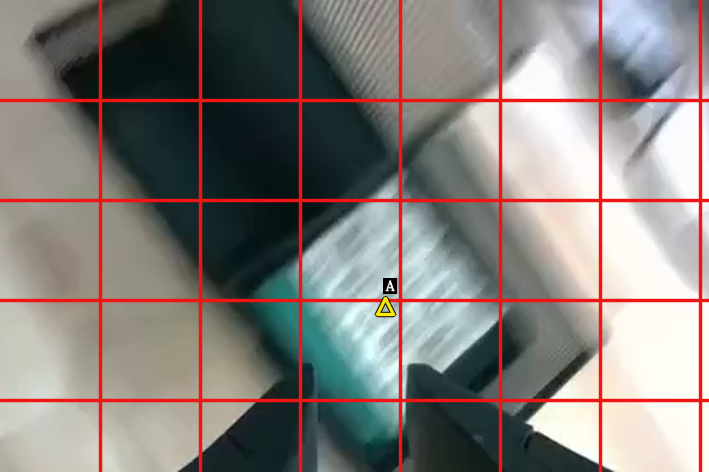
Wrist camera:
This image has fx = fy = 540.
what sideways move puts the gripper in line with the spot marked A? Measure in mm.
Right 15 mm.
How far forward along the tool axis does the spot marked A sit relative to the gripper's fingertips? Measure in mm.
112 mm.
